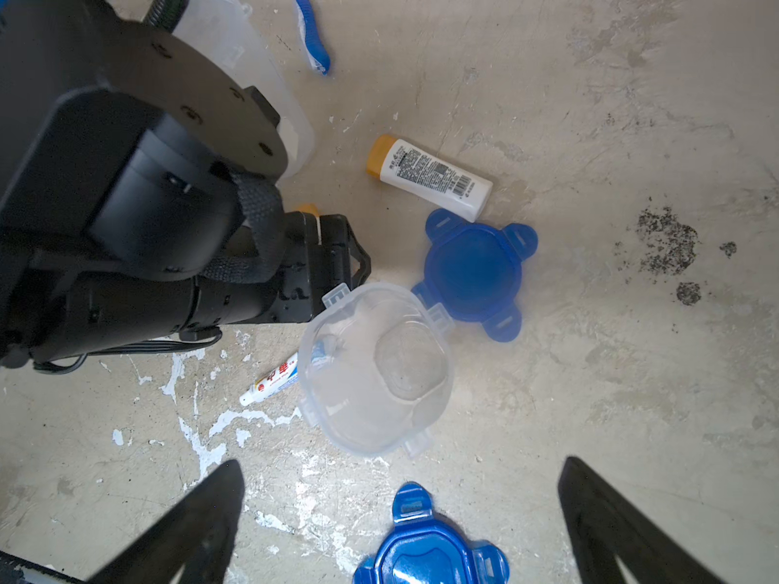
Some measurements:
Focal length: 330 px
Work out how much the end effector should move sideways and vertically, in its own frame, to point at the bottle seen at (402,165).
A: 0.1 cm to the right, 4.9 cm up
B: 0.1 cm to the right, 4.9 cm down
A
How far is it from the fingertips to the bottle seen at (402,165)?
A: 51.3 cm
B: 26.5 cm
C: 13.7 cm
B
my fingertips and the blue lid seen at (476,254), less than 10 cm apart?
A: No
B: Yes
A
